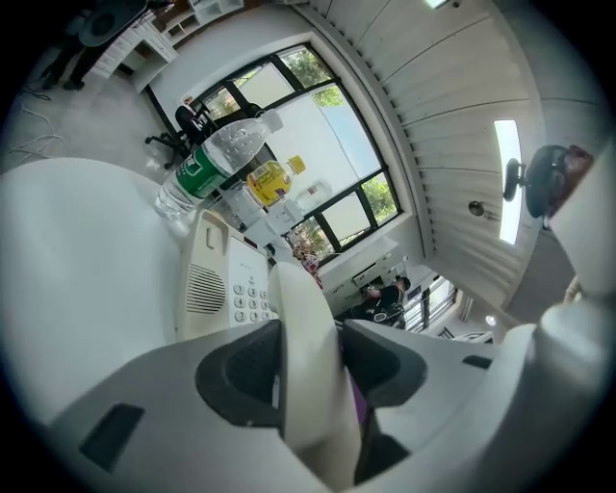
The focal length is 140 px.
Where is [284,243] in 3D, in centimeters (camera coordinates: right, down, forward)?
(-38.0, -7.5, 218.3)

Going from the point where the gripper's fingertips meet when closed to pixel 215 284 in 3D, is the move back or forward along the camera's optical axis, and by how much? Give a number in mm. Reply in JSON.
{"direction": "forward", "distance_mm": 46}

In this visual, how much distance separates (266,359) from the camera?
0.239 ft

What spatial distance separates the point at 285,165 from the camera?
23.2 cm

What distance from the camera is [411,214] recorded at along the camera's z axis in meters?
2.374

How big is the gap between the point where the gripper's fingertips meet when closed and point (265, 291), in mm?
170

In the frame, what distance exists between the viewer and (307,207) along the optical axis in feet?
5.958

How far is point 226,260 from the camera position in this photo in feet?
0.622

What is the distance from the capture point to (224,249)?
19.3 cm

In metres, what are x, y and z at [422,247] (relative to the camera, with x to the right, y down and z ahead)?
(2.466, -0.003, 2.721)

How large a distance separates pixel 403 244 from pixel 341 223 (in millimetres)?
1337

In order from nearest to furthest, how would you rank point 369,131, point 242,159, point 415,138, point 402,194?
point 242,159 < point 415,138 < point 369,131 < point 402,194

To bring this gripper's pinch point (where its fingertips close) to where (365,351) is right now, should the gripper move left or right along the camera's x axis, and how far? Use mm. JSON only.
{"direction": "right", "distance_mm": 25}

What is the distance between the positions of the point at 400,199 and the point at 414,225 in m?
0.577

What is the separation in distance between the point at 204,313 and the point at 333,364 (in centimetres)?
13.7

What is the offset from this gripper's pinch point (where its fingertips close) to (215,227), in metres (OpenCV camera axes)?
(-0.147, -0.083, 0.081)

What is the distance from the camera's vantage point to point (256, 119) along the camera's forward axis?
158 mm

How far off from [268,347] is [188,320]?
0.099 meters

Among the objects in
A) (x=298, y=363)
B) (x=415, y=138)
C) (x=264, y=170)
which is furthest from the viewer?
(x=415, y=138)

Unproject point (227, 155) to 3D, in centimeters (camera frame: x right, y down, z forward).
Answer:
(-11.0, -12.5, 16.1)

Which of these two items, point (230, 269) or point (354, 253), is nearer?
point (230, 269)

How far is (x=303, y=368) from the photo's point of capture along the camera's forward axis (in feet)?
0.236

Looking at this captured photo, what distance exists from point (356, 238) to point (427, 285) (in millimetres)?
2695

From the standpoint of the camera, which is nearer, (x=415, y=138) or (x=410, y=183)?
(x=415, y=138)

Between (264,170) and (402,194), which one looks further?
(402,194)

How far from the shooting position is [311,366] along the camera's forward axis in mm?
74

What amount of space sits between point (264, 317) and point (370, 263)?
210.8cm
